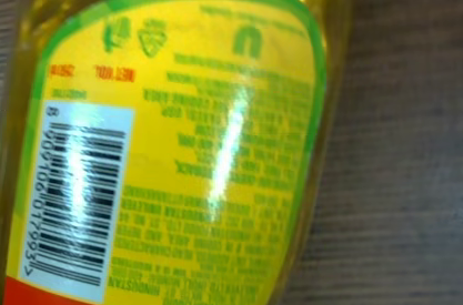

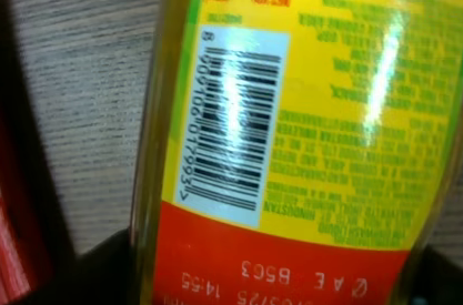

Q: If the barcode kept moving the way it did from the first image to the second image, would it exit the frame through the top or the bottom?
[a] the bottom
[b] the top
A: [b]
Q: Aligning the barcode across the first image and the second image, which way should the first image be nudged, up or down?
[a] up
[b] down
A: [a]
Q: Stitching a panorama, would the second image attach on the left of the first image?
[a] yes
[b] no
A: [a]
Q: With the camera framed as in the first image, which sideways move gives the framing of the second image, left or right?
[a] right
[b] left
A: [b]
